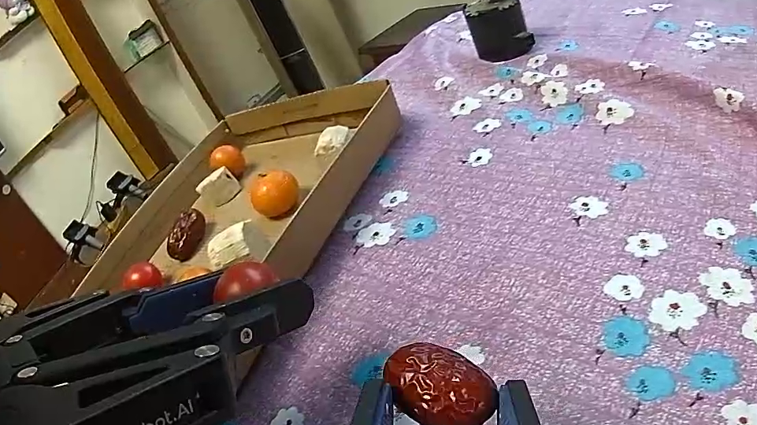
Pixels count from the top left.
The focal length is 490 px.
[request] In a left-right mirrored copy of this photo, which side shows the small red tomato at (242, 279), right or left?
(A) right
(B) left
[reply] (A)
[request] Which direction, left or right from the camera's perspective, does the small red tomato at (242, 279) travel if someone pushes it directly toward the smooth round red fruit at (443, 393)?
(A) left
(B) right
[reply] (B)
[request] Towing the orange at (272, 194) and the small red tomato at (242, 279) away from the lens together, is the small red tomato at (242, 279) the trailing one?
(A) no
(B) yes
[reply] (B)
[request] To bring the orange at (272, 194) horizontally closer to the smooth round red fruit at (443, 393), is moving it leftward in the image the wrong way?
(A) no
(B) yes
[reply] (B)
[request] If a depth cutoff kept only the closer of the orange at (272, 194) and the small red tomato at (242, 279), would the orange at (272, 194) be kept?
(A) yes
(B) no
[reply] (B)
